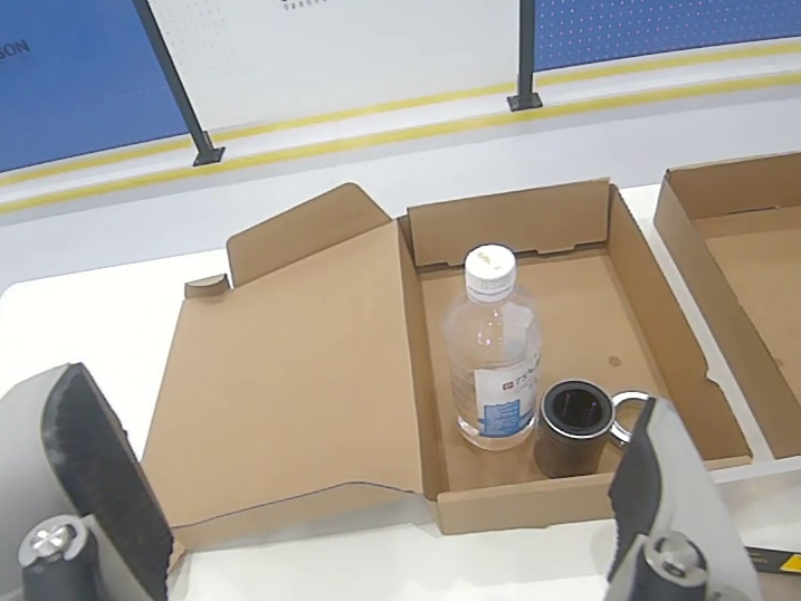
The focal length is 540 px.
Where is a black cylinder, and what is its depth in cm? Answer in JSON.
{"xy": [574, 427], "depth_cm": 38.3}
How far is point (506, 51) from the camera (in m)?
2.229
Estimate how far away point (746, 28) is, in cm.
211.6
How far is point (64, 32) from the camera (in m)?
2.162
